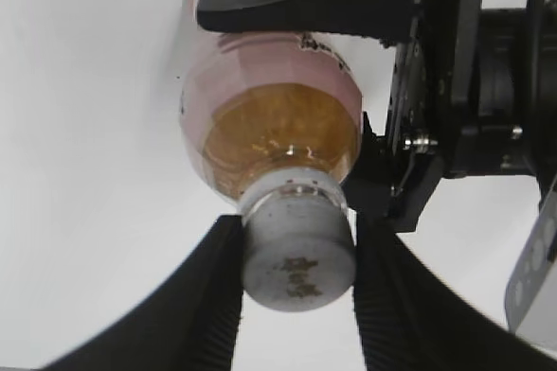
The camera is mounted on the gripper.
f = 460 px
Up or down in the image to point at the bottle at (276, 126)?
up

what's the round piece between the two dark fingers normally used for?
it's a cap, used to close a bottle so the contents don't spill.

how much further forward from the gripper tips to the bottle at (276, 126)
~0.9 inches

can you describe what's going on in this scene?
a bottle with a pink band and a brownish section is seen from its capped end, with two dark gripper fingers on either side of the cap. black mechanical parts reach in from the right and sit against the bottle. the background is a plain pale surface.

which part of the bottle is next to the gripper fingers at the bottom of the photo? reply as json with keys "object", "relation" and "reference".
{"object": "cap", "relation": "next to", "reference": "gripper fingers"}

